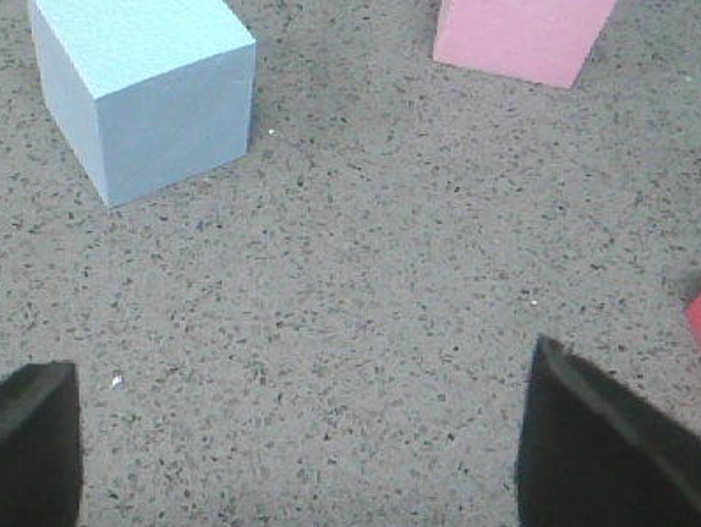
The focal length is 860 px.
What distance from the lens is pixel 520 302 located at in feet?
1.06

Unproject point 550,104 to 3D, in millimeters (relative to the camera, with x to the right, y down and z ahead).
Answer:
(87, -69, 380)

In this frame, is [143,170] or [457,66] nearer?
[143,170]

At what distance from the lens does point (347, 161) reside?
34.6cm

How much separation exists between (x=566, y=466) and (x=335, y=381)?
192mm

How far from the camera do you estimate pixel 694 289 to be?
1.107 ft

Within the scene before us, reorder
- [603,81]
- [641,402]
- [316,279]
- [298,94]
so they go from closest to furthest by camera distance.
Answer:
[641,402]
[316,279]
[298,94]
[603,81]

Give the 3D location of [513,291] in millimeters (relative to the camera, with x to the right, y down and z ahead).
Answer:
(60, 10, 324)

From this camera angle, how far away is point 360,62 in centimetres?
37.7

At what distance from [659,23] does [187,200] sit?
24.8 cm

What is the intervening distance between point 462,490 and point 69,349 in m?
0.14

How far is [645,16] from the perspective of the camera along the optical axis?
1.385ft

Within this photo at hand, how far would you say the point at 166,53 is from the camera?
280mm

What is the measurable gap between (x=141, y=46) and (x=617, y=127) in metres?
0.21

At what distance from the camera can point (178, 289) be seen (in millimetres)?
303

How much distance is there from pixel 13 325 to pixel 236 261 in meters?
0.08

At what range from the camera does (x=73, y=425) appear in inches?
4.35

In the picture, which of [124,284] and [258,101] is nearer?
[124,284]

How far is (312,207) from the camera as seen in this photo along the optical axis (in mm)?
331

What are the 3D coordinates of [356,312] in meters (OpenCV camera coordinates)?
(0.002, 0.017, 0.309)

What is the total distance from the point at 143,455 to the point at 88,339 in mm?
45

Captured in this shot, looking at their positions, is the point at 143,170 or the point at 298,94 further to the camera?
the point at 298,94

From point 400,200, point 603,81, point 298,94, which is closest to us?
point 400,200
